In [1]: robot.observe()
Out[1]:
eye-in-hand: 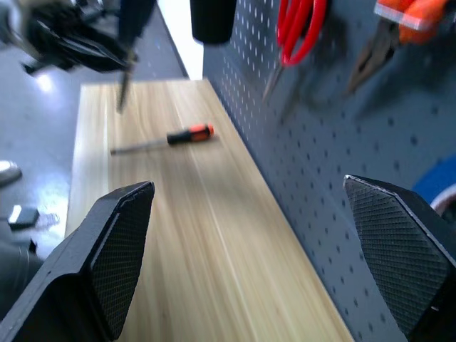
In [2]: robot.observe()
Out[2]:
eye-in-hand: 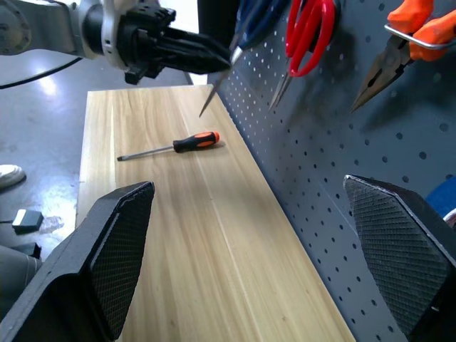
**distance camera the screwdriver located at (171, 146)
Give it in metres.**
0.499m

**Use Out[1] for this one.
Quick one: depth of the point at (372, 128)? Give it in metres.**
0.238m

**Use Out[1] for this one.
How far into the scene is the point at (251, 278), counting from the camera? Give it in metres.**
0.330m

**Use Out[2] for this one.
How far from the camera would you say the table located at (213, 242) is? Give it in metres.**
0.369m

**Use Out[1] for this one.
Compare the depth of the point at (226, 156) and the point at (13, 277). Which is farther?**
The point at (226, 156)

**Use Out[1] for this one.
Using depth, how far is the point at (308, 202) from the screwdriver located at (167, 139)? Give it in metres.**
0.266m

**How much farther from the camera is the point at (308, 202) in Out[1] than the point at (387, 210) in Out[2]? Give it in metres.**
0.276m

